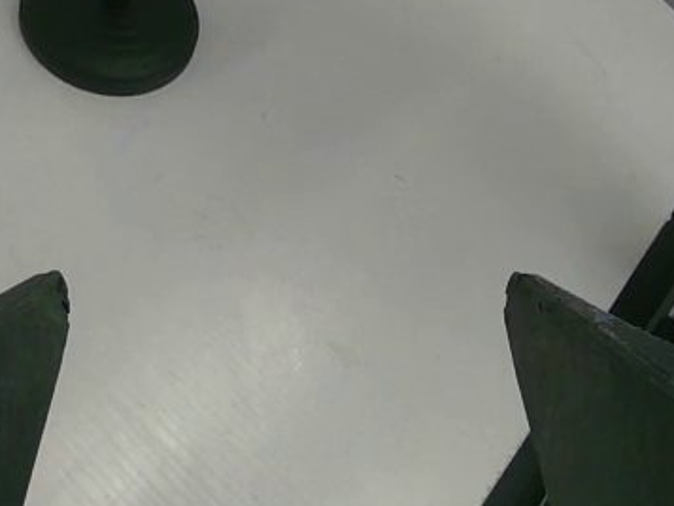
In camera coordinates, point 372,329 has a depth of 17.9 in.
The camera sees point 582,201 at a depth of 22.0 in.
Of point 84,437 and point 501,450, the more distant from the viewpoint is point 501,450.
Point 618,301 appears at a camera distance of 21.3 in.
